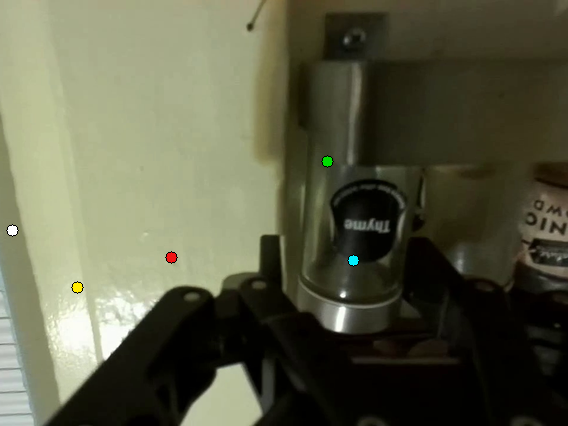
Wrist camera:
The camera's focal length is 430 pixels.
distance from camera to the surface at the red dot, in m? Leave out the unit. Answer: 0.172
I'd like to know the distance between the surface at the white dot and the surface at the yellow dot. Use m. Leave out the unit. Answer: 0.057
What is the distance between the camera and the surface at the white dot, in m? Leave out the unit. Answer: 0.273
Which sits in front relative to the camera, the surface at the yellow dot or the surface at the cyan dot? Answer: surface at the cyan dot
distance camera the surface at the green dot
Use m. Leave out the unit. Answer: 0.142
